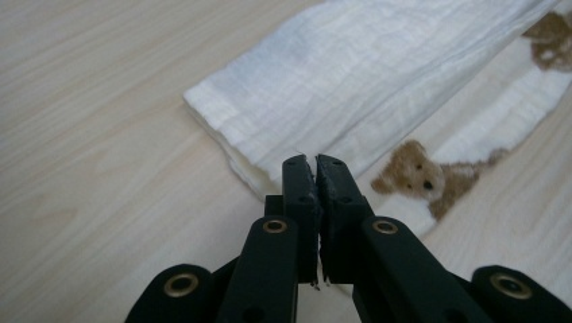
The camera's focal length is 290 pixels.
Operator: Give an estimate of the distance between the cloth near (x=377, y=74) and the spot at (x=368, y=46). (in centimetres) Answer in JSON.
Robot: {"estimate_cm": 2.3}
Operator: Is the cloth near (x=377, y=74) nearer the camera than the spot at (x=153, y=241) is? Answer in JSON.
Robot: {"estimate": false}
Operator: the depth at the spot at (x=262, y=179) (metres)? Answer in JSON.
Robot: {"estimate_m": 0.157}
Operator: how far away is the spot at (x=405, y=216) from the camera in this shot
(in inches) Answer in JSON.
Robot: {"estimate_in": 5.8}
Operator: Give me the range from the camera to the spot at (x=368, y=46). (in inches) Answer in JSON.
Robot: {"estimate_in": 7.6}
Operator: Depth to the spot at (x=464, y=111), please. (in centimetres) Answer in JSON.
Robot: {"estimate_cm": 17.3}
